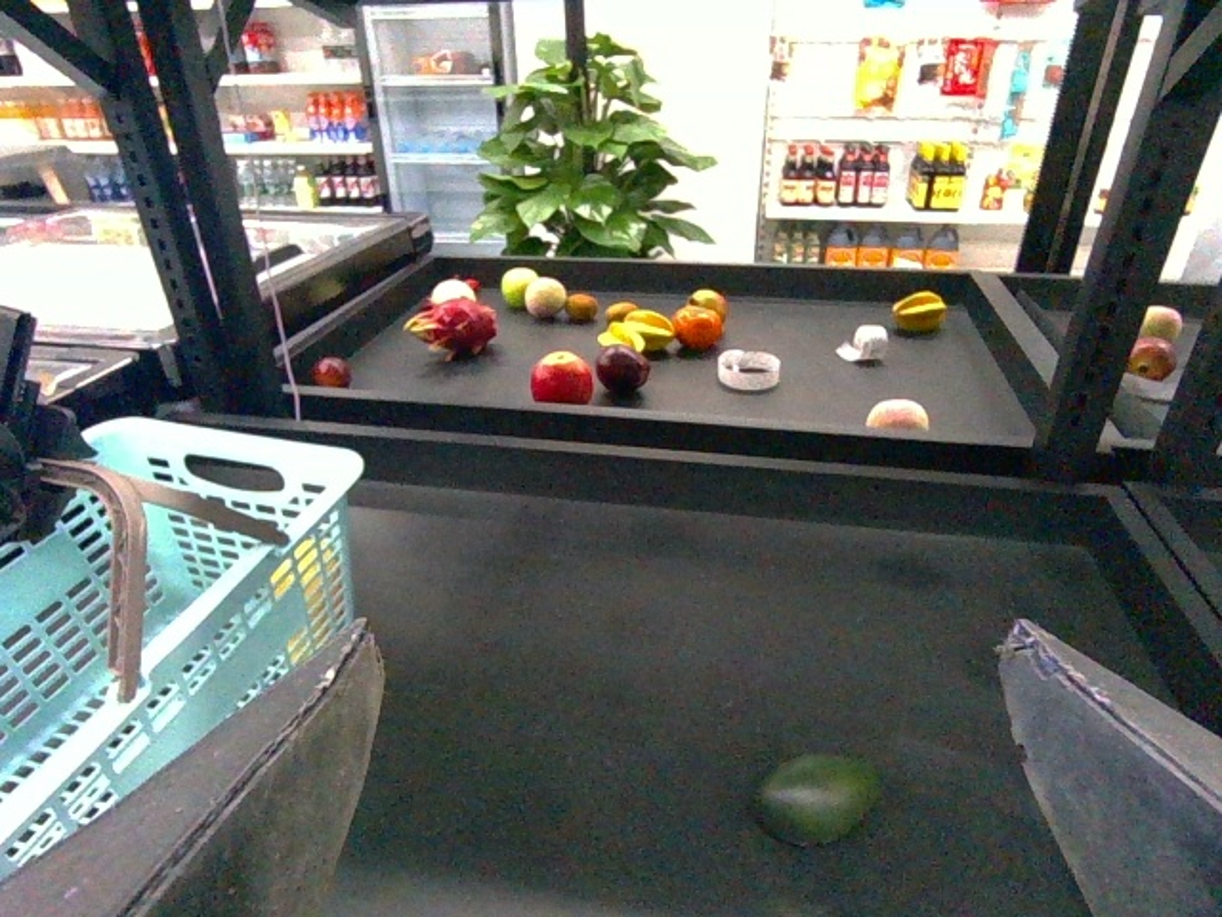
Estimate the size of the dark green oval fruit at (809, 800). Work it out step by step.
Actual size: about 8.6 cm
Edges: (757, 800), (877, 800)
Size in the image = 877 - 757 = 120 px
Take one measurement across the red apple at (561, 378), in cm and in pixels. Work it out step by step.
Actual size: about 9.1 cm
Edges: (531, 378), (592, 378)
Size in the image = 592 - 531 = 61 px
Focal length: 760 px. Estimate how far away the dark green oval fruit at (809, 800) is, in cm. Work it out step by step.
Depth = focal length * actual size / size in the image = 760 * 8.6 / 120 = 54.5 cm
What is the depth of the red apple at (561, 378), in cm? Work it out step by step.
Depth = focal length * actual size / size in the image = 760 * 9.1 / 61 = 113.4 cm
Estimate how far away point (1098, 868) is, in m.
0.081
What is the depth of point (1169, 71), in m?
0.638
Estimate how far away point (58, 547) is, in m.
0.619
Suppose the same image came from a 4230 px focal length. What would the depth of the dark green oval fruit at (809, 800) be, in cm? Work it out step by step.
Depth = focal length * actual size / size in the image = 4230 * 8.6 / 120 = 303.1 cm
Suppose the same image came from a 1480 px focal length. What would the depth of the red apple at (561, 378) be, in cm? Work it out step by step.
Depth = focal length * actual size / size in the image = 1480 * 9.1 / 61 = 220.8 cm
